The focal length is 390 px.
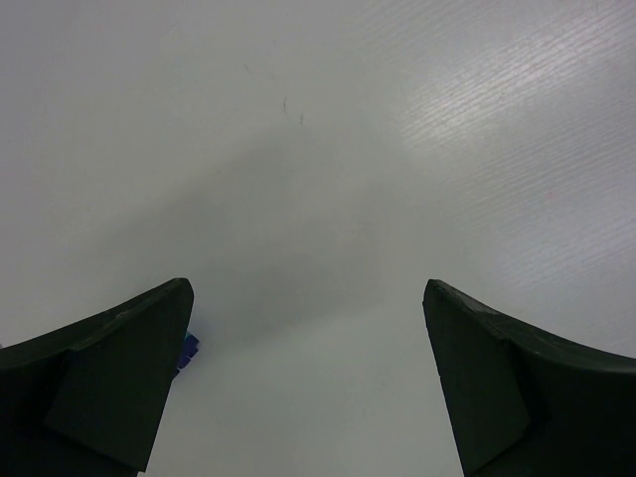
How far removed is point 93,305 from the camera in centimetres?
34.6

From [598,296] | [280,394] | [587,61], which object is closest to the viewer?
[587,61]

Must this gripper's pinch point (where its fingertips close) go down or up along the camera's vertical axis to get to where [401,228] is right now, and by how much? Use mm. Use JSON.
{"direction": "up", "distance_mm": 29}

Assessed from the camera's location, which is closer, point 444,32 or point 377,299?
point 444,32

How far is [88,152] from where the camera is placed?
1.021ft

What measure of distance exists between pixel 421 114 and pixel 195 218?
0.193 meters

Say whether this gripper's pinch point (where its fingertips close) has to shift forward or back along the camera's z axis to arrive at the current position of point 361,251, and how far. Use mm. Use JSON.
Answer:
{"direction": "forward", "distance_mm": 159}

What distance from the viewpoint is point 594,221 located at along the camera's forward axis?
0.285 metres

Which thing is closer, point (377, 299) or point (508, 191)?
point (508, 191)

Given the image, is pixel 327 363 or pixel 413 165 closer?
pixel 413 165

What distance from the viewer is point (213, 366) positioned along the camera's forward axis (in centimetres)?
34.9

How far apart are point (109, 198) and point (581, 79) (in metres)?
0.366

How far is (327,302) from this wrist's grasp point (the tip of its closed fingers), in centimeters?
17.6

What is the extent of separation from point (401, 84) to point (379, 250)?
12.3 centimetres

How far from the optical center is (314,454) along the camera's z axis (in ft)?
1.187

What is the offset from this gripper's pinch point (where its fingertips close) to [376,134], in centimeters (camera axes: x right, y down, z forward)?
(4.7, -9.7, 13.6)

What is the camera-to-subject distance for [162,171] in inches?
12.16

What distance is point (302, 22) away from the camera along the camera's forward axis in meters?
0.272

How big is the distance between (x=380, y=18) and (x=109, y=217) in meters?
0.262

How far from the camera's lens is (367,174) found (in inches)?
11.54

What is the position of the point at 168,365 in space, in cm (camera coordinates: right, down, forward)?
(-5.1, 4.1, 12.9)

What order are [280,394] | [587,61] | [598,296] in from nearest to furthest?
[587,61]
[598,296]
[280,394]

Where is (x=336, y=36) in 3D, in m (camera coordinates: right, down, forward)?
(0.011, -0.146, 0.272)

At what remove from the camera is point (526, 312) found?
1.006 ft

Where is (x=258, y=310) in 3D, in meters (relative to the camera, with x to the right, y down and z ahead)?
(-0.053, 0.057, 0.330)

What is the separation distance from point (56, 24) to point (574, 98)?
38.2cm

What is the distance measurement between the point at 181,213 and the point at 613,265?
0.339 m
